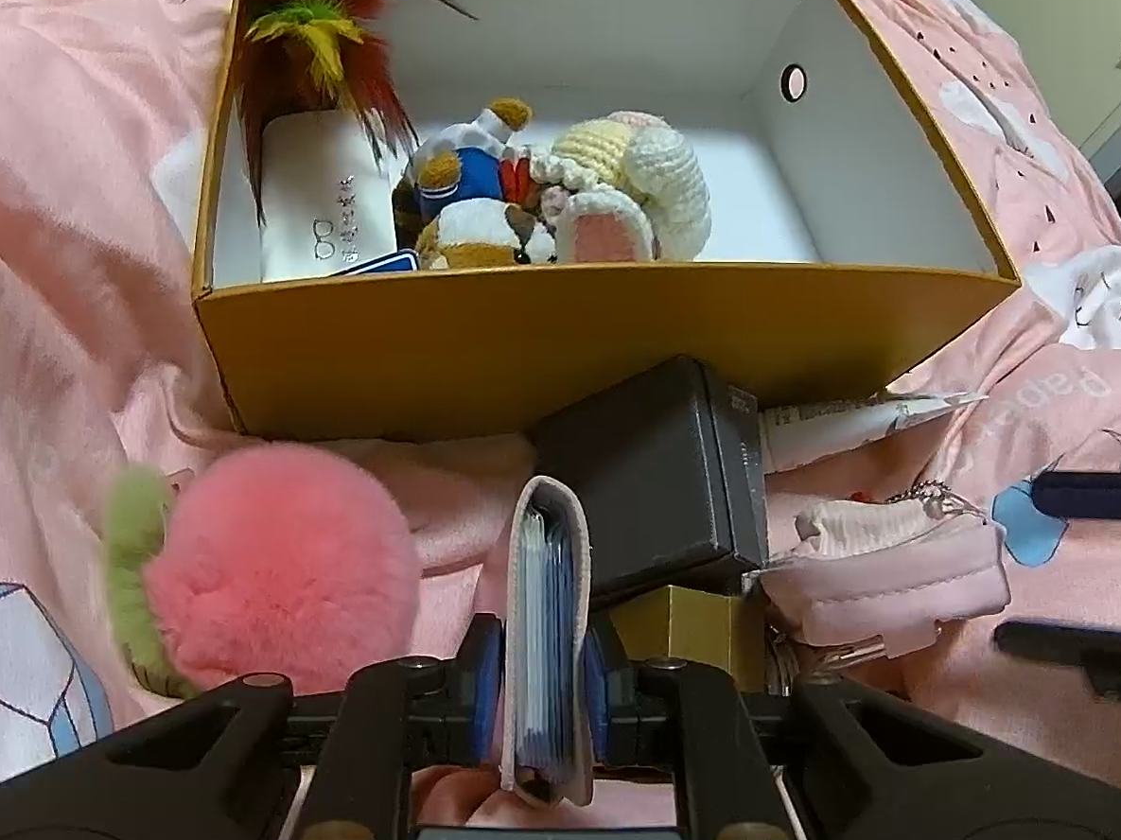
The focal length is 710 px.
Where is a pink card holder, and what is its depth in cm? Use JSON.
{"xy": [550, 592], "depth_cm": 14.5}
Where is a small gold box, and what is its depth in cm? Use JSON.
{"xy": [696, 621], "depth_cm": 21.5}
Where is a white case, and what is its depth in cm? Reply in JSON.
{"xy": [318, 204], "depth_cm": 27.0}
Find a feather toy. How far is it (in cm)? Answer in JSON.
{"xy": [323, 15], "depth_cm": 23.5}
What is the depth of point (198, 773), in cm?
6.4
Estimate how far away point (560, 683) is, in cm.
13.3
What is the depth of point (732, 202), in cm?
35.7
